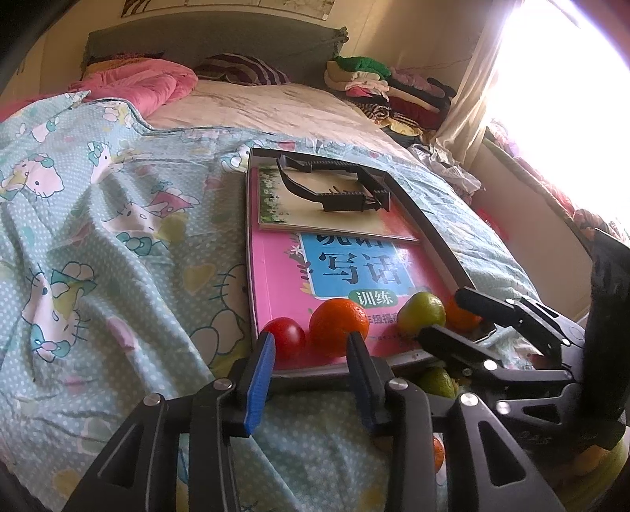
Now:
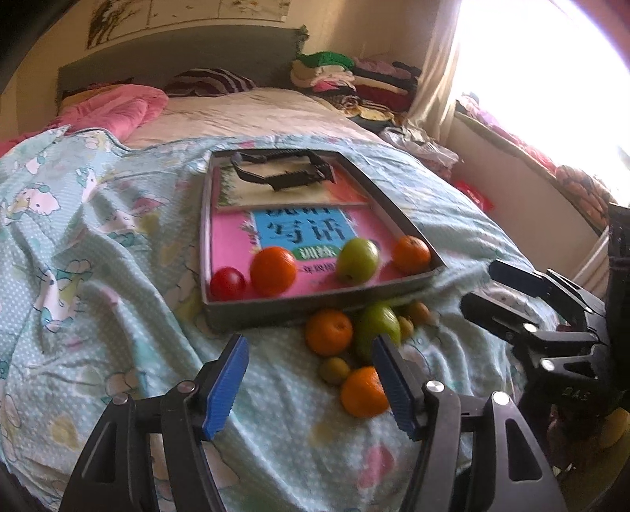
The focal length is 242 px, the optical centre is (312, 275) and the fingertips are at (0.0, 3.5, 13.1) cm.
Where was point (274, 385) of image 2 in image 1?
[330, 456]
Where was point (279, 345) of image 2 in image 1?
[336, 412]
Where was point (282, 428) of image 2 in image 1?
[335, 497]
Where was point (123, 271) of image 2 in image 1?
[139, 300]
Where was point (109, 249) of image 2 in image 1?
[119, 260]
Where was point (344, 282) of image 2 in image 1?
[408, 342]
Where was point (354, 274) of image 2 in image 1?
[422, 336]
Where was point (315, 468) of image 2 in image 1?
out of view
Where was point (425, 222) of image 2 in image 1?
[470, 268]
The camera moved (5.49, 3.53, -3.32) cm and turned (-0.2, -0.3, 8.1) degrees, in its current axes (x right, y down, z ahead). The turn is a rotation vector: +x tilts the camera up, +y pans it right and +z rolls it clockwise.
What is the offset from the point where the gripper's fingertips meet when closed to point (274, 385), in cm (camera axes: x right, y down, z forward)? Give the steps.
Match in image 1: (330, 456)
Lens distortion: too large to triangulate
Depth ~ 15.4 cm
Right of the camera ~ -2.7 cm
Down from the camera ~ 7.6 cm
Offset = (right, down, depth) - fingertips = (-2.7, 7.6, 15.4) - (0.0, 3.5, 13.1) = (-2.7, 4.1, 2.3) cm
Between the fingers? no
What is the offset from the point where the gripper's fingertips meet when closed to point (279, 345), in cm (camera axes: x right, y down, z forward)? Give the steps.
Match in image 1: (336, 412)
Lens distortion: too large to triangulate
Depth ~ 17.6 cm
Right of the camera ~ -2.5 cm
Down from the camera ~ 5.3 cm
Offset = (right, down, depth) - fingertips = (-2.5, 5.3, 17.6) - (0.0, 3.5, 13.1) = (-2.5, 1.8, 4.5) cm
Between the fingers? no
